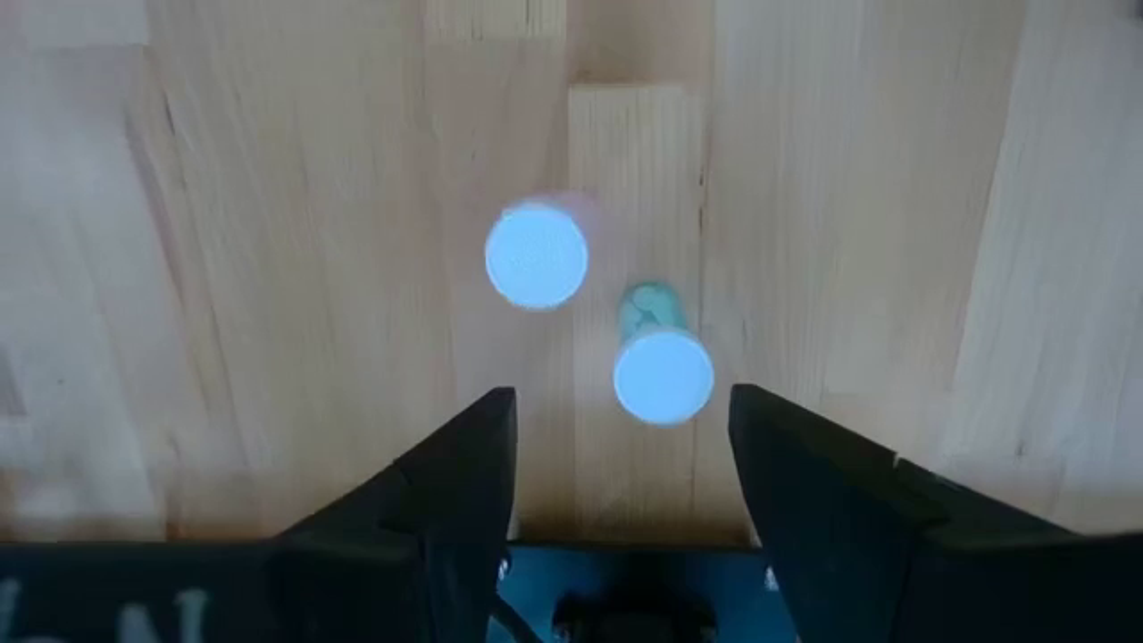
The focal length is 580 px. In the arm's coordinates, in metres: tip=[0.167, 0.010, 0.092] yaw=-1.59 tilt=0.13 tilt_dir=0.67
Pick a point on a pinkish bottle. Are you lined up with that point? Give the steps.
Pinkish bottle: at (534, 256)
Where the gripper would land: (623, 348)
Offset right in the image ≈ -0.022 m
Offset up in the image ≈ 0.025 m
Image right, in the arm's axes = (cos(yaw), sin(yaw)) = (cos(-1.59), sin(-1.59)) = (-0.019, -1.000)
Image up, in the arm's axes = (-sin(yaw), cos(yaw)) = (1.000, -0.019)
Move = offset right × image right + offset up × image up = -0.022 × (-0.019, -1.000) + 0.025 × (1.000, -0.019) = (0.025, 0.022) m
Target = tip + move = (0.167, 0.010) + (0.025, 0.022) = (0.192, 0.032) m
Distance to move = √(0.025² + 0.022²) = 0.033 m
Lined up (within 0.02 m)? 0.033 ≥ 0.02, so no
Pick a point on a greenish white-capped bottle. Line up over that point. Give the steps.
Greenish white-capped bottle: at (661, 365)
Where the gripper would land: (623, 348)
Offset right in the image ≈ 0.010 m
Offset up in the image ≈ -0.004 m
Image right, in the arm's axes = (cos(yaw), sin(yaw)) = (cos(-1.59), sin(-1.59)) = (-0.019, -1.000)
Image up, in the arm's axes = (-sin(yaw), cos(yaw)) = (1.000, -0.019)
Move = offset right × image right + offset up × image up = 0.010 × (-0.019, -1.000) + (-0.004) × (1.000, -0.019) = (-0.004, -0.010) m
Target = tip + move = (0.167, 0.010) + (-0.004, -0.010) = (0.163, 0.000) m
Distance to move = √((-0.004)² + (-0.010)²) = 0.011 m
Lined up before the move (within 0.02 m)? 0.011 < 0.02, so yes
